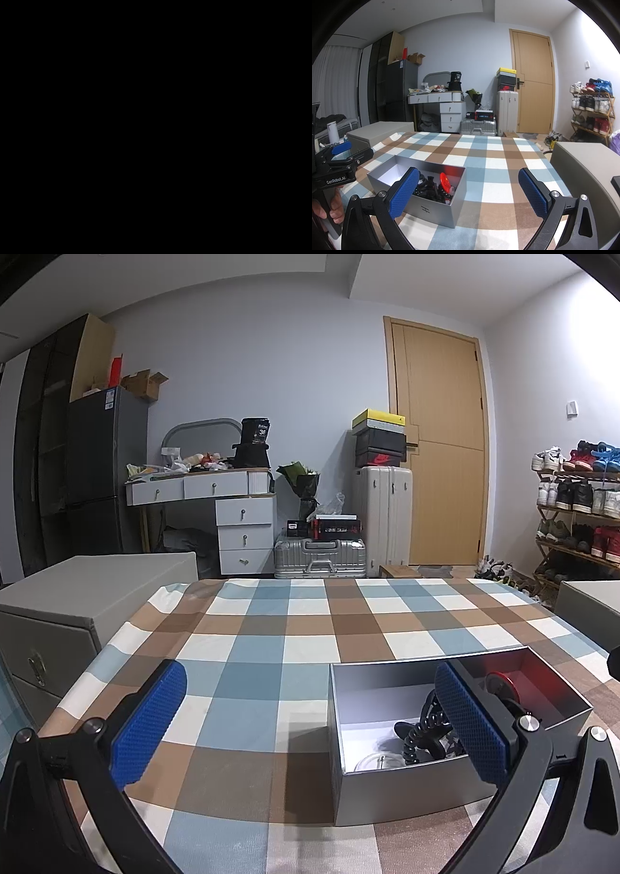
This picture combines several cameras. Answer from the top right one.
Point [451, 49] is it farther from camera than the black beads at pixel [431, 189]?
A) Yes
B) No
A
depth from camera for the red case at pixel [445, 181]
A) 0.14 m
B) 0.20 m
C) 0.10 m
B
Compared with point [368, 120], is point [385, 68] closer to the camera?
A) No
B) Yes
B
